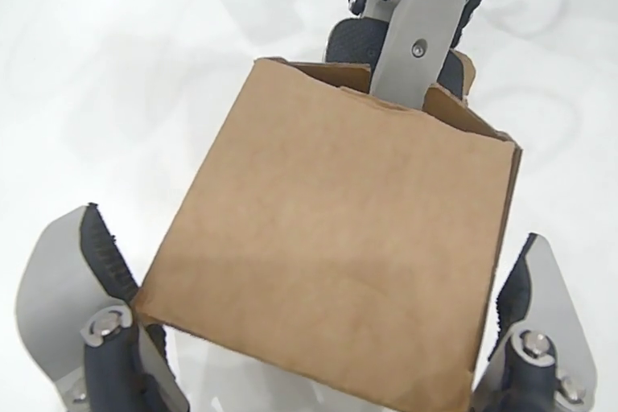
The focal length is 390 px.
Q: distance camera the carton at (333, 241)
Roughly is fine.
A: 9 centimetres
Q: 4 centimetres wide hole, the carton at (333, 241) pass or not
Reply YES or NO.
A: NO
